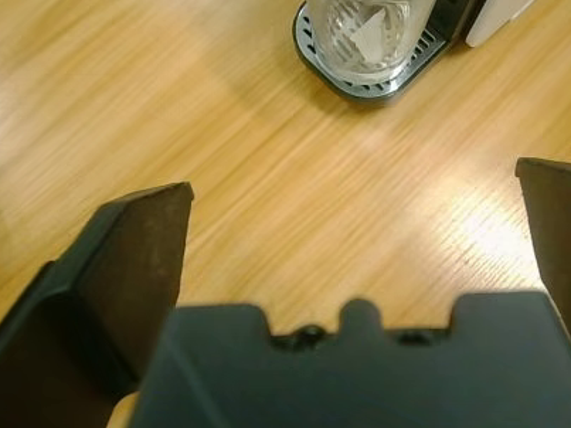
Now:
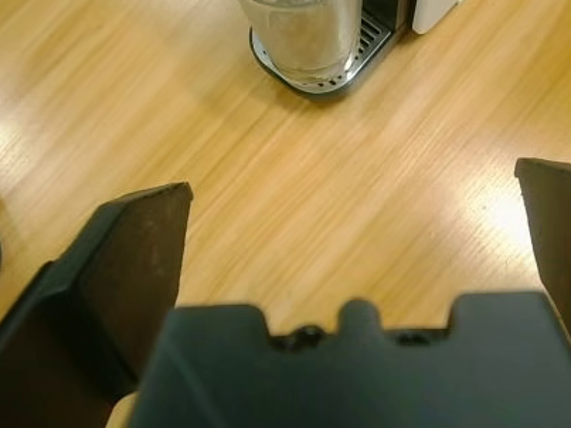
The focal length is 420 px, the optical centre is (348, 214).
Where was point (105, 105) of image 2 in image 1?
[119, 83]
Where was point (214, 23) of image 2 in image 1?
[250, 8]
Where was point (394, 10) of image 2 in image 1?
[456, 18]
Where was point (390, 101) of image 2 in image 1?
[434, 113]
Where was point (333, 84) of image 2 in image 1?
[379, 88]
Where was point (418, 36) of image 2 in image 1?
[469, 49]
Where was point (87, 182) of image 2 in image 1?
[90, 167]
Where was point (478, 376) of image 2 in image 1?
on the gripper
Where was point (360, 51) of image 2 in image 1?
[412, 58]
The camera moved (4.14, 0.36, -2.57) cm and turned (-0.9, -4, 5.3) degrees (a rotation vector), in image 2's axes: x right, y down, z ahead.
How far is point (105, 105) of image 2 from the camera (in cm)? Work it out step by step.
In image 1: (119, 83)
Lens distortion: small
Without the rotation = (119, 83) rotated by (0.9, 4, -5.3) degrees = (144, 100)
Disparity in x = 144 - 105 = 39 px
Pixels from centre = 144 - 348 = -204 px
Depth = (focal length × move right - pixels from centre × move ahead) / disparity = (420 × 4.14 - (-204) × (-2.57)) / 39 = (1738.8 - 524.28) / 39 = 1214.52 / 39 = 31.1 cm
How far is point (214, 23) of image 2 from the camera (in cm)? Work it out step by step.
In image 1: (250, 8)
Lens distortion: small
Without the rotation = (250, 8) rotated by (0.9, 4, -5.3) degrees = (261, 12)
Disparity in x = 261 - 214 = 47 px
Pixels from centre = 261 - 348 = -87 px
Depth = (focal length × move right - pixels from centre × move ahead) / disparity = (420 × 4.14 - (-87) × (-2.57)) / 47 = (1738.8 - 223.59) / 47 = 1515.21 / 47 = 32.2 cm
